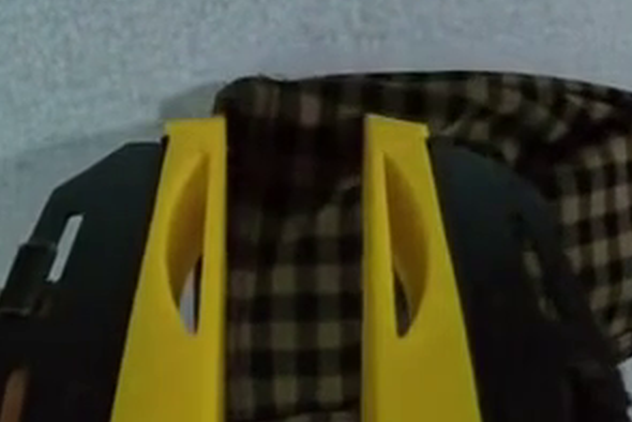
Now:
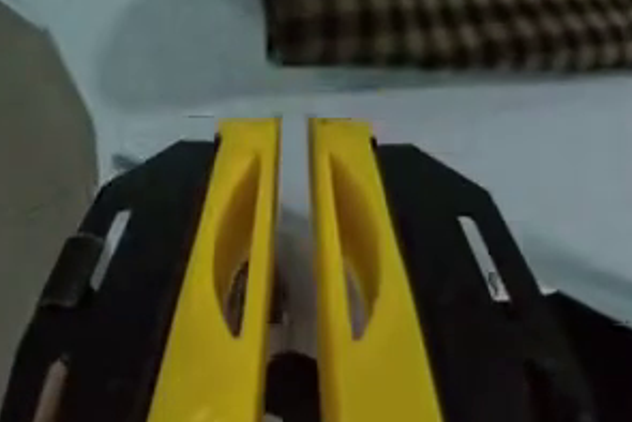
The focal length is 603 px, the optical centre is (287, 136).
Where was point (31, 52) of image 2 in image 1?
out of view
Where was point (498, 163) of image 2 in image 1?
hidden
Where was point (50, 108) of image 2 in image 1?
hidden
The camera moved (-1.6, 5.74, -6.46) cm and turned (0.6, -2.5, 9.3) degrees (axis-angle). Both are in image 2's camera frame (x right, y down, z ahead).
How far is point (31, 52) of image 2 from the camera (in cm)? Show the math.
In image 1: out of view, so can't triangulate
Estimated depth ≈ 108.4 cm
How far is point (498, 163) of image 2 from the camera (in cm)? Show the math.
In image 1: hidden, so can't triangulate
Estimated depth ≈ 27.8 cm
